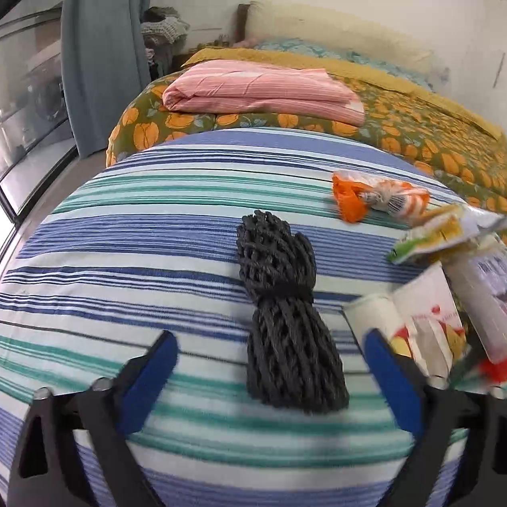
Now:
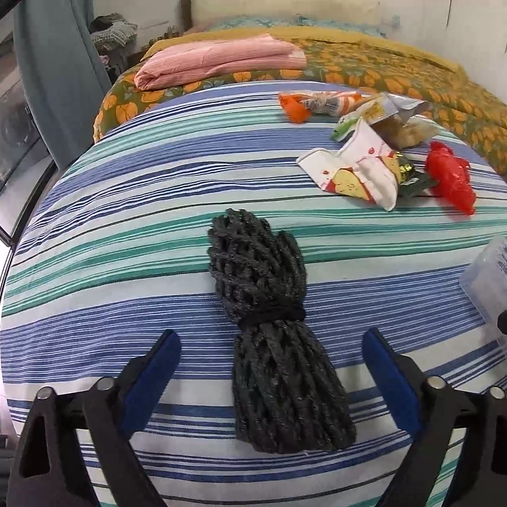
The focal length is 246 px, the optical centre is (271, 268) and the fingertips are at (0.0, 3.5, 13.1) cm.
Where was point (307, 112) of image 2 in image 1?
[364, 208]
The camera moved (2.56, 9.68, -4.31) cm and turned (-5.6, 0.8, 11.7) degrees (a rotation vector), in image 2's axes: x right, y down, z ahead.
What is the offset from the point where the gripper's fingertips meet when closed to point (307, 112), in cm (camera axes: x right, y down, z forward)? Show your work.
In image 1: (364, 208)
Lens distortion: too large to triangulate
Depth ≈ 25.1 cm
Right of the camera ≈ 4.3 cm
Down from the camera ≈ -18.8 cm
Offset = (right, down, depth) - fingertips = (4.3, -18.8, 25.1) - (0.0, 3.5, 13.1) = (4.3, -22.3, 12.0) cm
Would closing now pinch that exact spot? no
